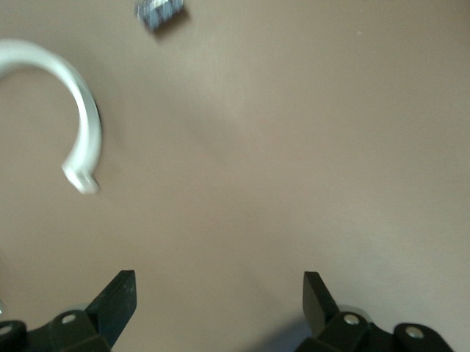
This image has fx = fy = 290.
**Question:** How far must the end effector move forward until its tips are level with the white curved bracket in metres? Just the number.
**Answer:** 0.162

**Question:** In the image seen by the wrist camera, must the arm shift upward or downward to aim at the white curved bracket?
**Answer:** up

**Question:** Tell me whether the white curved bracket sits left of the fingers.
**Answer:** yes

